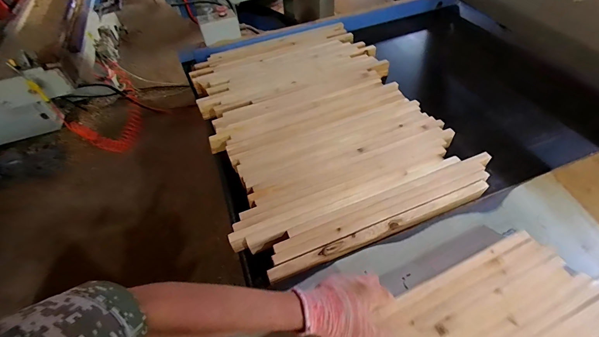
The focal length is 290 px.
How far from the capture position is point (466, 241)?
56.7 cm

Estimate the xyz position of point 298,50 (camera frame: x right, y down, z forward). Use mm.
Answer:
(-3, -391, 973)

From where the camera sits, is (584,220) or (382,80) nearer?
(584,220)

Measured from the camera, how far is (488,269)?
0.49 metres

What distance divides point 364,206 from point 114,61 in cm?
216.6

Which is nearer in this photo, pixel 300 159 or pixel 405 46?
pixel 300 159

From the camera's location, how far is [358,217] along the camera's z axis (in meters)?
0.58

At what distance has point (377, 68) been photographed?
0.89 meters

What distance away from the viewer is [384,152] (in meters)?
0.68

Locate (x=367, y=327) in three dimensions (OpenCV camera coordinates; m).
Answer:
(0.091, 0.213, 0.393)

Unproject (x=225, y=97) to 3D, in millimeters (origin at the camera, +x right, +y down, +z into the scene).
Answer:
(-207, -199, 820)

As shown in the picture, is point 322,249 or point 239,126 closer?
point 322,249

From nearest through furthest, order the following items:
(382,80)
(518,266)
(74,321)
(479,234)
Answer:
(74,321) < (518,266) < (479,234) < (382,80)

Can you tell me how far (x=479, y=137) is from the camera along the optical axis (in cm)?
72.4

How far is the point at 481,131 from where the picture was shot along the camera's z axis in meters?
0.74

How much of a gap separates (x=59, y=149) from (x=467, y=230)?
2.27 m

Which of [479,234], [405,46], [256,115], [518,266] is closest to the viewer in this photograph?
[518,266]

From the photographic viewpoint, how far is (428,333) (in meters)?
0.44

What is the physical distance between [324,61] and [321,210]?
54.6 cm

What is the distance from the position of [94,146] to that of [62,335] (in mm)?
1963

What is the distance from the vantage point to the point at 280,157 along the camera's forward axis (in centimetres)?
67.8

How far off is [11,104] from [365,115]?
5.583 ft

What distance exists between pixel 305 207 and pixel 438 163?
310mm
